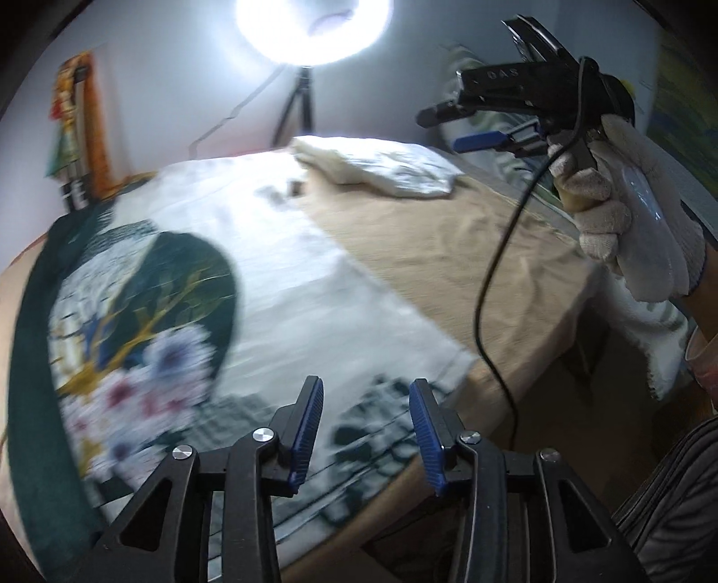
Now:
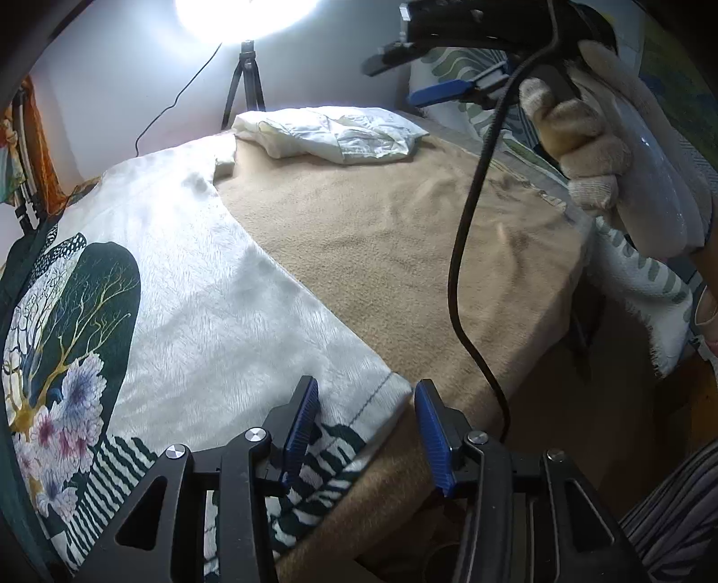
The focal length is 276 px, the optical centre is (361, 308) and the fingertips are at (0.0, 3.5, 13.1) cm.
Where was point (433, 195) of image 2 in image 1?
[472, 230]
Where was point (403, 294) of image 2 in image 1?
[458, 303]
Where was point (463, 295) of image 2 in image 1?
[498, 308]
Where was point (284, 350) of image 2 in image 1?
[382, 334]
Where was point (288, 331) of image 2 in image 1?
[383, 320]
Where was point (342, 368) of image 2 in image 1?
[427, 346]
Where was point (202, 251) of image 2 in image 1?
[294, 253]
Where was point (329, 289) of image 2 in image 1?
[407, 294]
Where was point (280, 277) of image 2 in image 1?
[370, 281]
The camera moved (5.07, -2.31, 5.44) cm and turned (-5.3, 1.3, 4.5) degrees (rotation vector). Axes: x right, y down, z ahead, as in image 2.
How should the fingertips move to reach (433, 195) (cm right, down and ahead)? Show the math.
Match in image 1: (472, 230)
Lens distortion: too large to triangulate
Depth ≈ 26.3 cm
Right of the camera ≈ 7.5 cm
Down from the camera ≈ -11.8 cm
Offset = (right, down, depth) − fingertips = (7.5, -11.8, 26.3) − (0.0, 3.5, 13.1) = (7.5, -15.3, 13.2) cm
Between the fingers? no
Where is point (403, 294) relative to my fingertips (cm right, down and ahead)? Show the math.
Match in image 1: (458, 303)
Lens distortion: too large to triangulate
Depth ≈ 17.6 cm
Right of the camera = (x − centre x) × depth / focal length = (403 − 361) × 17.6 / 276 = 2.7 cm
Down from the camera = (y − centre y) × depth / focal length = (294 − 308) × 17.6 / 276 = -0.9 cm
Offset = (right, down, depth) − fingertips = (2.7, -0.9, 17.6) − (0.0, 3.5, 13.1) = (2.7, -4.4, 4.5) cm
Between the fingers? no
